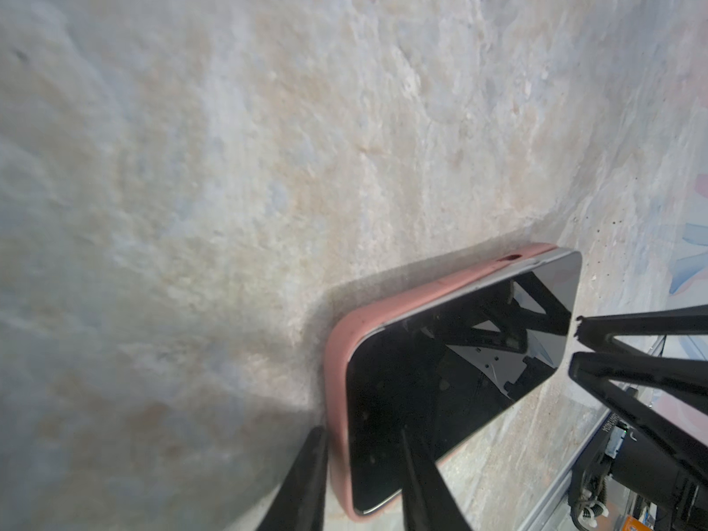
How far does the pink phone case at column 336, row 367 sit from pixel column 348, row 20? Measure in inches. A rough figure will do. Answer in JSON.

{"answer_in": 3}

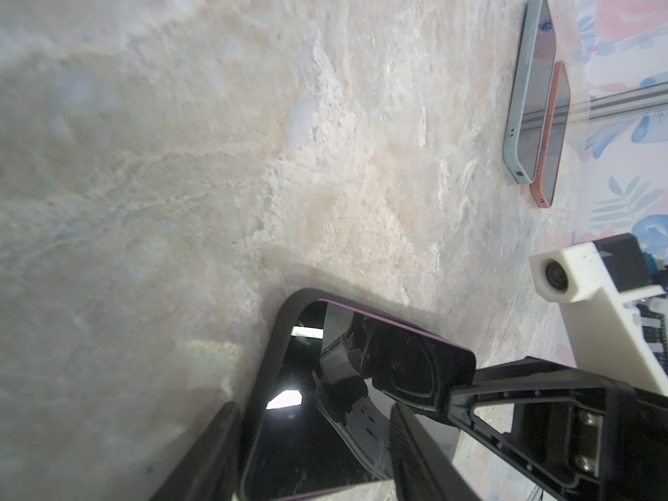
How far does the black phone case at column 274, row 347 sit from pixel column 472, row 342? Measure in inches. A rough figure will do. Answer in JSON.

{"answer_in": 8}

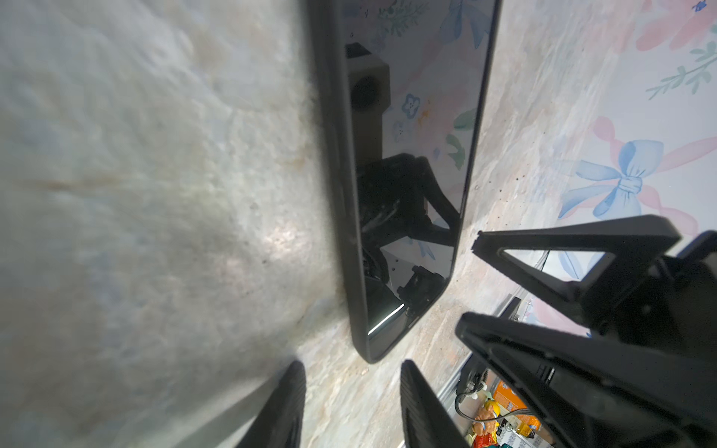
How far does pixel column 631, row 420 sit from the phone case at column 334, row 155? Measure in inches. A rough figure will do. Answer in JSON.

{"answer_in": 5}

